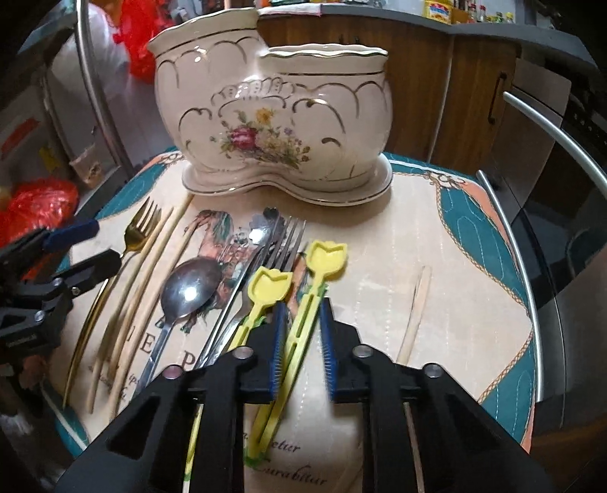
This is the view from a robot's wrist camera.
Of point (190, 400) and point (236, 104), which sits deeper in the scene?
point (236, 104)
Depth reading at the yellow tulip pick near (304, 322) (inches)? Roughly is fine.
about 5 in
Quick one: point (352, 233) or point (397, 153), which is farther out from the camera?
point (397, 153)
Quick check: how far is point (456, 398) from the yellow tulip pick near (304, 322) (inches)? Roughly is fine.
about 3 in
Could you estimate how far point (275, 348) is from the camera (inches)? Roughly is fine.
about 3 in
